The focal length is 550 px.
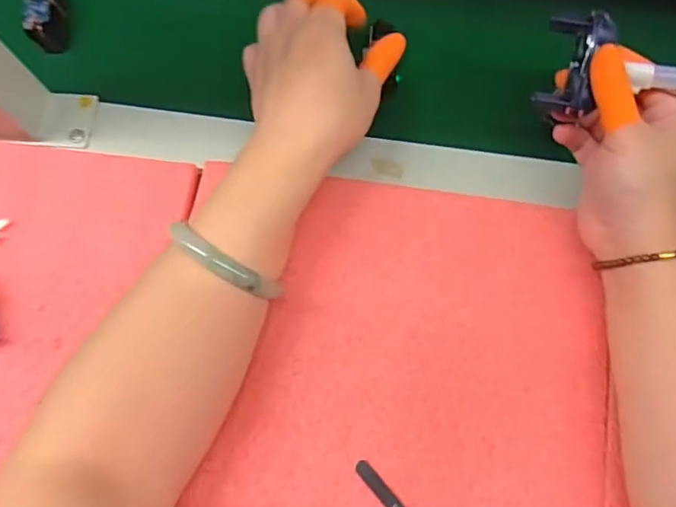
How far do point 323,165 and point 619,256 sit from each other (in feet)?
0.56

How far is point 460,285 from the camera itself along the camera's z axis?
0.34 m

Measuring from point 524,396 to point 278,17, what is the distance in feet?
0.90

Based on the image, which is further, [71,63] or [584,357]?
[71,63]

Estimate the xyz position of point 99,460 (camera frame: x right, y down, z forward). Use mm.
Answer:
(-106, 92, 252)

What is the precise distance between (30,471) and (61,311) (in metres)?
0.12

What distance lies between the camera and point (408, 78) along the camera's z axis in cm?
78.8

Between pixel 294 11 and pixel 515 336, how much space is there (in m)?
0.24

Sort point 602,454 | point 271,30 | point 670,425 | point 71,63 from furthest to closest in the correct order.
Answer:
point 71,63 → point 271,30 → point 602,454 → point 670,425

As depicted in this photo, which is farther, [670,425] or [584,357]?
[584,357]

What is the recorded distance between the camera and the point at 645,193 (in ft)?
0.91

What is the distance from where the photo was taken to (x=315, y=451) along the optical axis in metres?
0.32

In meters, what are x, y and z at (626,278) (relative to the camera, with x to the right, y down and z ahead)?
(0.157, 0.013, 0.287)

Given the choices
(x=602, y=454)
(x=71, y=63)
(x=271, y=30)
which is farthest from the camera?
(x=71, y=63)

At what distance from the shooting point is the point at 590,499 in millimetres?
297

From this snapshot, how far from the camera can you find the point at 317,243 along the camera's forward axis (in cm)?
35.0

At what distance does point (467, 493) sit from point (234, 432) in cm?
13.9

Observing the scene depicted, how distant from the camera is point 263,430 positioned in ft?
1.06

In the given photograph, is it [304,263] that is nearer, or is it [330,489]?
[330,489]

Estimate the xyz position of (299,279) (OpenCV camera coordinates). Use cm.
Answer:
(-2.3, 1.6, 34.5)

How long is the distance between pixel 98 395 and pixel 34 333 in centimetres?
10.8

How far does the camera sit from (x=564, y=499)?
29.9 cm

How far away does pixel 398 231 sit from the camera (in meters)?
0.35
